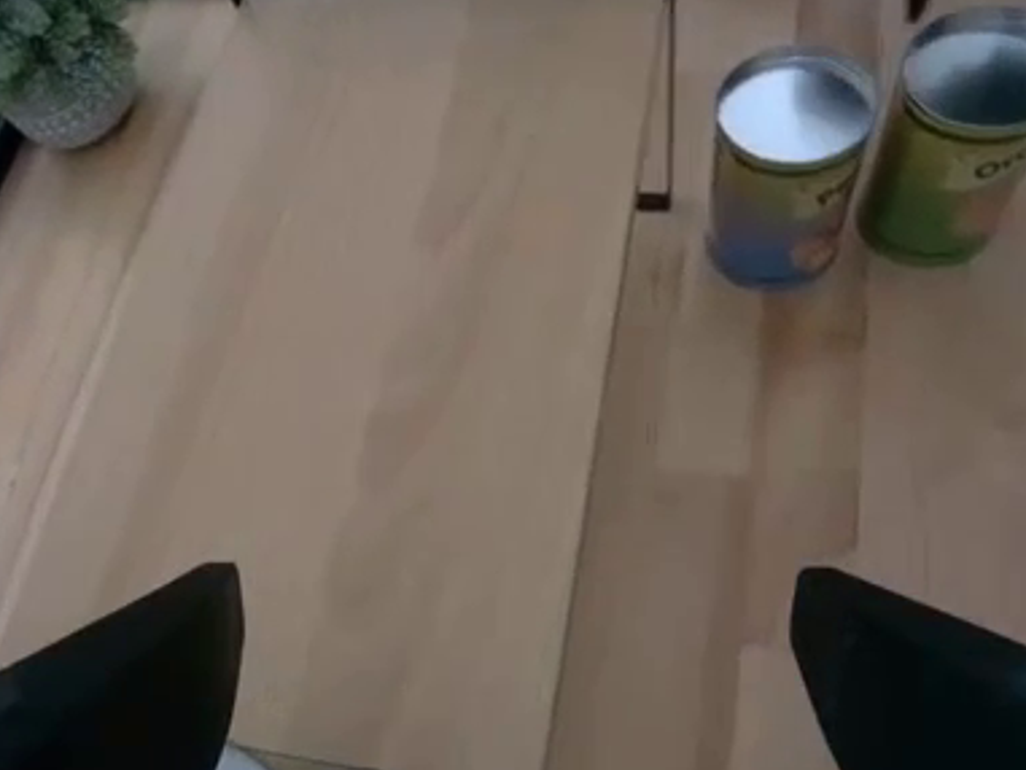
For the lid at (801, 92), the width is 6.5 cm.
The small can at (992, 60) is at a depth of 36.3 cm.
